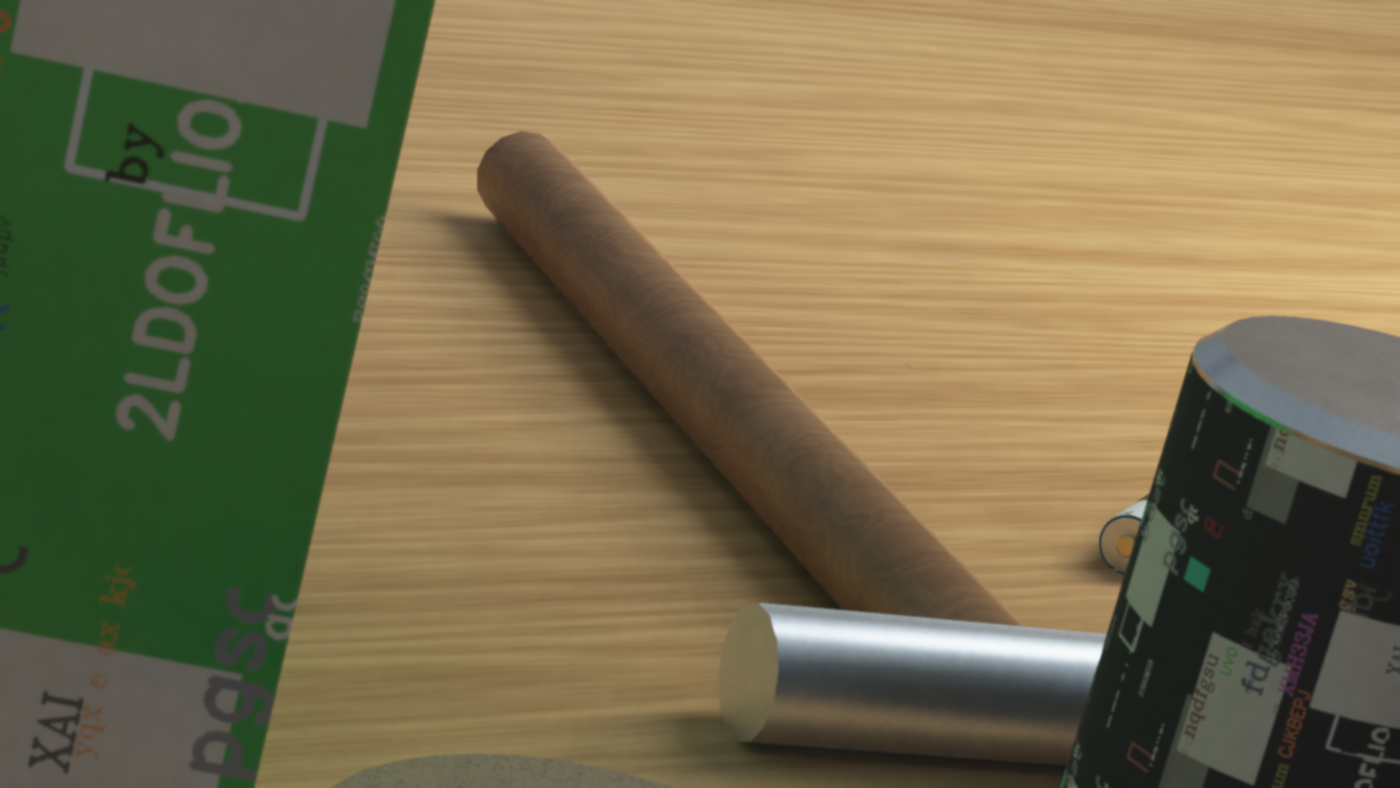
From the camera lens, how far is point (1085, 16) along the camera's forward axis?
4.890 feet

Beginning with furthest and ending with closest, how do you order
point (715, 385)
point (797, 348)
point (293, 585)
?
point (797, 348)
point (715, 385)
point (293, 585)

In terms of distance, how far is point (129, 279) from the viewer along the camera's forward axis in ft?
1.849

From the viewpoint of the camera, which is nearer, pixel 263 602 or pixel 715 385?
pixel 263 602

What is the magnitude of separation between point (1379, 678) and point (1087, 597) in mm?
216

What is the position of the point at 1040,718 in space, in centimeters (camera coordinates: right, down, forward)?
(6.6, 6.3, 73.9)

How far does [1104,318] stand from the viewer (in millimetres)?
1080

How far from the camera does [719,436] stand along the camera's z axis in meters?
0.855

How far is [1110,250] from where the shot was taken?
3.788 feet

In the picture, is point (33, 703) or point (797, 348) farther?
point (797, 348)

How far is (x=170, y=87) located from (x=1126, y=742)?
215 mm

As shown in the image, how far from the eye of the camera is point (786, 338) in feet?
3.235

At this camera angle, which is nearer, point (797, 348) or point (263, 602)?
point (263, 602)

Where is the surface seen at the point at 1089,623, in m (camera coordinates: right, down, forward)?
(0.086, 0.050, 0.840)

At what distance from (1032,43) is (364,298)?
34.40 inches

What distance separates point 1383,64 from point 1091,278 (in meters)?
0.471

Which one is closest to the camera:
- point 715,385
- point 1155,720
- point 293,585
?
point 293,585

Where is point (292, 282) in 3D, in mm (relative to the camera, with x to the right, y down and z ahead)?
(-60, -17, 566)

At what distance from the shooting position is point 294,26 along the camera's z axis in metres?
0.553

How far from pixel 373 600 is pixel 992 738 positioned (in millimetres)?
124

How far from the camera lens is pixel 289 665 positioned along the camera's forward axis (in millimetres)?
711

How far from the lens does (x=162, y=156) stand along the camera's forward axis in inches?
21.97
